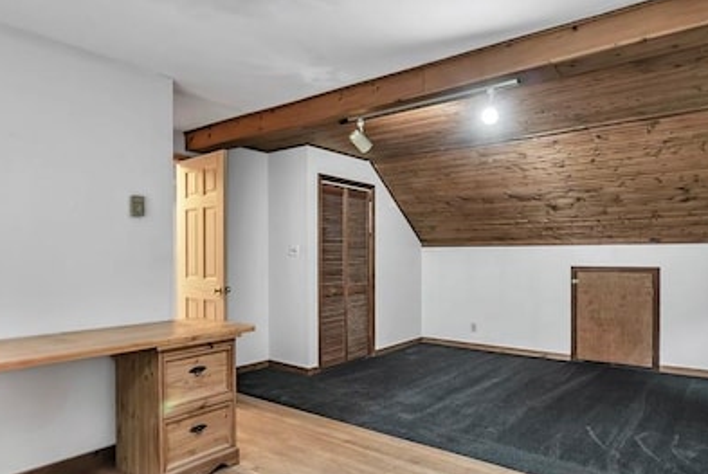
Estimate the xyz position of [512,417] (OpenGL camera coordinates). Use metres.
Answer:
(1.17, -1.34, -3.72)

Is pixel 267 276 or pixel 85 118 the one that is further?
pixel 267 276

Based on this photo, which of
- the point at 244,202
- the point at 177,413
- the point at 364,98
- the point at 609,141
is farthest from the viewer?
the point at 244,202

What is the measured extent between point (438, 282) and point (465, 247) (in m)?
0.59

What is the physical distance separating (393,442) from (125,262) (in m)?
2.04

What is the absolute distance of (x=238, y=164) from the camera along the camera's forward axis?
5.07 meters

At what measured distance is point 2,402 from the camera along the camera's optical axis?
2375 mm

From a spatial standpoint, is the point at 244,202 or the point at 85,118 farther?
the point at 244,202

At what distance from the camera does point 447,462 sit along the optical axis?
2899 millimetres

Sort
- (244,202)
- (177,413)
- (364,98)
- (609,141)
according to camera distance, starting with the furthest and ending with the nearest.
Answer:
1. (244,202)
2. (609,141)
3. (364,98)
4. (177,413)

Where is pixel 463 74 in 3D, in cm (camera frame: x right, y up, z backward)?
(65, 97, -310)

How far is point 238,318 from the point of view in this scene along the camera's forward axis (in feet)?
16.4

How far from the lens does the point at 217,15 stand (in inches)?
97.7

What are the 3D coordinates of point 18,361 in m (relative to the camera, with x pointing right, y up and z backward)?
(-1.34, -0.50, -1.89)

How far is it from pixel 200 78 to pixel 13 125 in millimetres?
1172

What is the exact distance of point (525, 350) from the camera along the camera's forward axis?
599cm

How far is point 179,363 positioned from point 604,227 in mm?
4594

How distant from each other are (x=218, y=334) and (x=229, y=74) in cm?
168

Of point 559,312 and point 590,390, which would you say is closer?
point 590,390

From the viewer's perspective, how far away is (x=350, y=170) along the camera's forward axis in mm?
5512

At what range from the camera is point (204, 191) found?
4324 mm

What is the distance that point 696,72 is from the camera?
10.8ft

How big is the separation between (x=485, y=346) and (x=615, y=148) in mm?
2906
